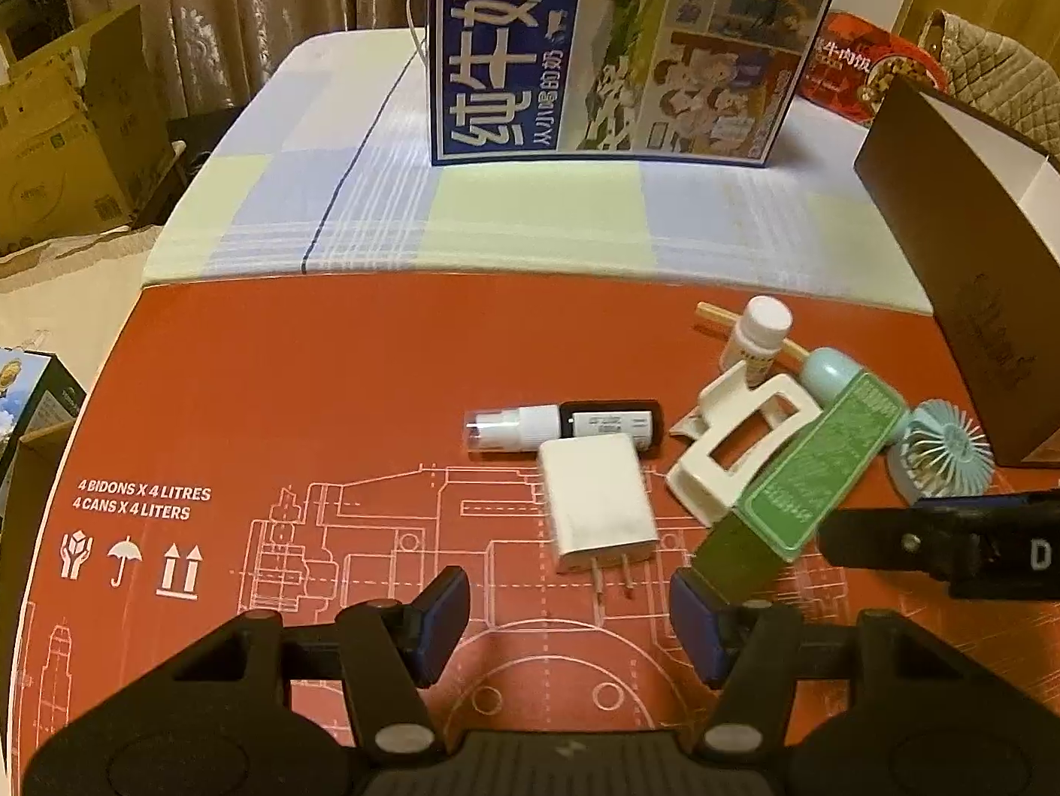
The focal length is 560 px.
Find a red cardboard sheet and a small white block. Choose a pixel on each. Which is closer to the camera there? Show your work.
Red cardboard sheet: pixel (266, 448), depth: about 24.2 cm
Small white block: pixel (600, 508), depth: about 22.0 cm
Comparison: 22.0 < 24.2
Answer: small white block
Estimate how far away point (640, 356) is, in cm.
29.8
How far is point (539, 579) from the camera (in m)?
0.228
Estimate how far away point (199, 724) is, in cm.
5.3
